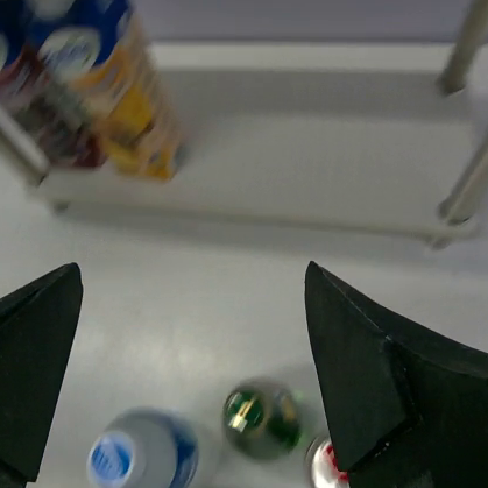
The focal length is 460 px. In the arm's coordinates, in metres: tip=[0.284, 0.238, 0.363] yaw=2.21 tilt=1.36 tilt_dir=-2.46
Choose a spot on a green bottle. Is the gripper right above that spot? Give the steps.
Green bottle: at (261, 409)
Where the gripper would land: (276, 398)
Gap right in the image: about 0.001 m
Gap up in the image: about -0.023 m
Image right, in the arm's axes = (cos(yaw), sin(yaw)) = (cos(2.21), sin(2.21)) = (-0.597, 0.803)
Image up, in the arm's axes = (-sin(yaw), cos(yaw)) = (-0.803, -0.597)
Move = gap right * image right + gap up * image up = 0.001 * (-0.597, 0.803) + (-0.023) * (-0.803, -0.597) = (0.018, 0.015) m
Goal = tip + move = (0.284, 0.238) + (0.018, 0.015) = (0.302, 0.253) m
Distance to move = sqrt(0.018^2 + 0.015^2) = 0.023 m
Lined up (within 0.02 m)? 0.023 >= 0.02, so no
